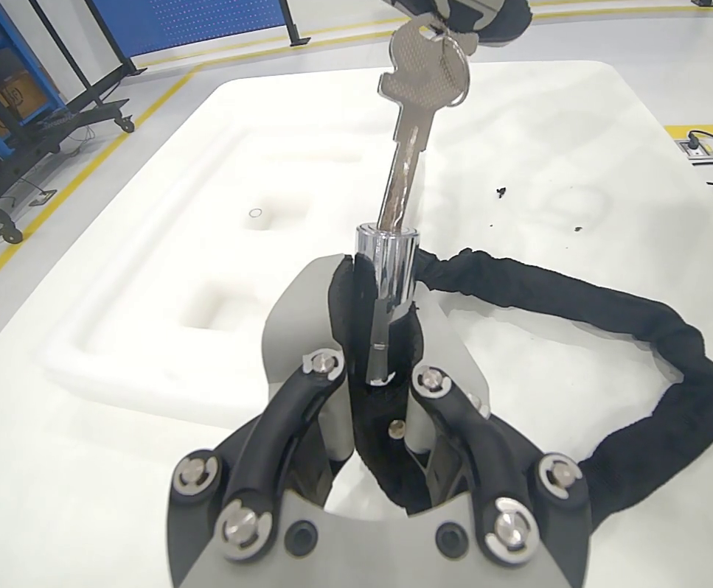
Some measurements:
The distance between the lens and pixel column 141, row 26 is two hundred seventy-six centimetres.
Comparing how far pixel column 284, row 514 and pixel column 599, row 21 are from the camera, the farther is pixel column 599, row 21.
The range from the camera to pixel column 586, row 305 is twenty-one centimetres.
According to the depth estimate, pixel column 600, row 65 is forty-five centimetres from the camera.
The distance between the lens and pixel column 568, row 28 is two hundred nine centimetres.
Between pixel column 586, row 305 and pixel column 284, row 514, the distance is twenty-two centimetres.
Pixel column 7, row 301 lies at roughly one hundred thirty-four centimetres from the camera.
